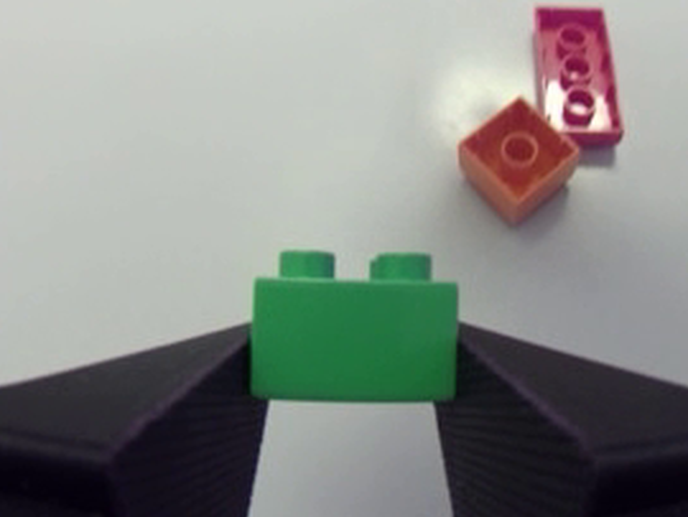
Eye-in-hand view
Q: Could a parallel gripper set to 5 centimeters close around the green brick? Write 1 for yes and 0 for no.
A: 1
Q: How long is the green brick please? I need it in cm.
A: 3.6
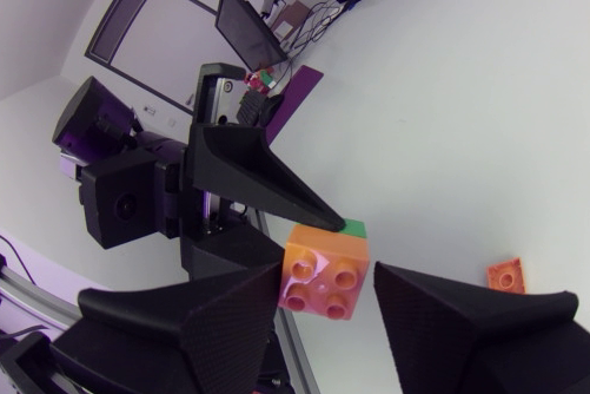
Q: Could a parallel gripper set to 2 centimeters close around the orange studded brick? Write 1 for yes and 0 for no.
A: 0
